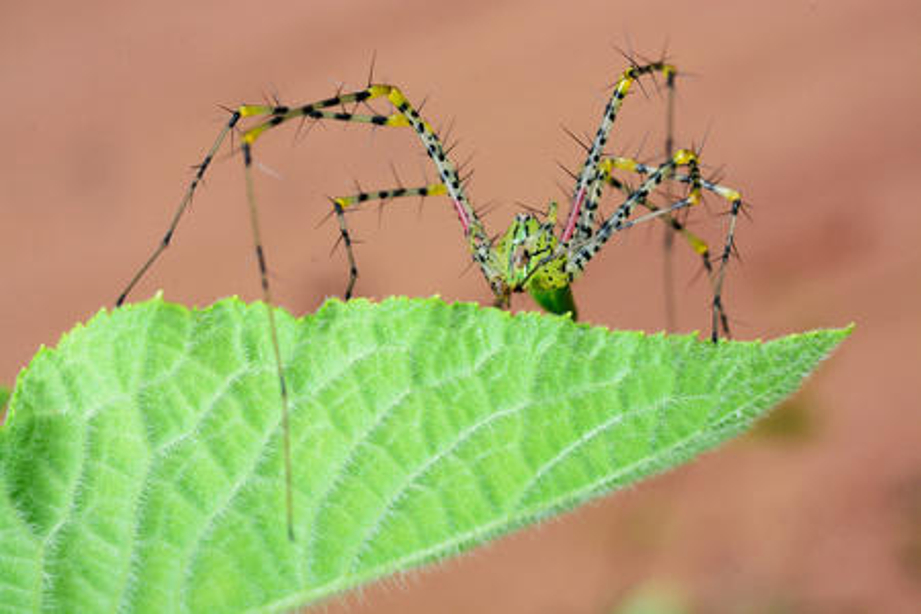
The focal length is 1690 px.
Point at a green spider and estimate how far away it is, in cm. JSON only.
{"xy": [522, 240], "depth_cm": 11.9}
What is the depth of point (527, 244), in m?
0.119
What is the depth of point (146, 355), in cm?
8.5
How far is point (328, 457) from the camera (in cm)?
8.4
